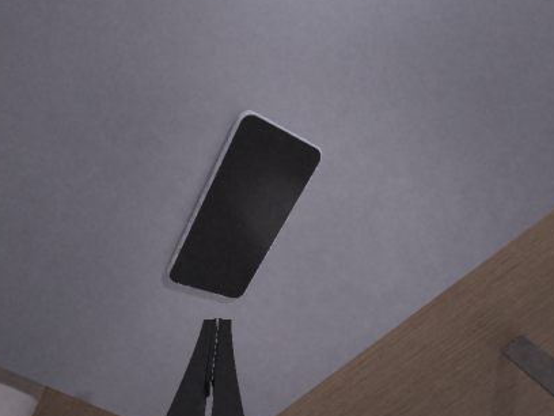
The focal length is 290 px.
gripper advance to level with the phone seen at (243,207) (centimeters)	11.5
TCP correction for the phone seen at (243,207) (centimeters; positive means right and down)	+1.2, -1.3
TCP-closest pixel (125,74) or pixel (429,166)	pixel (125,74)
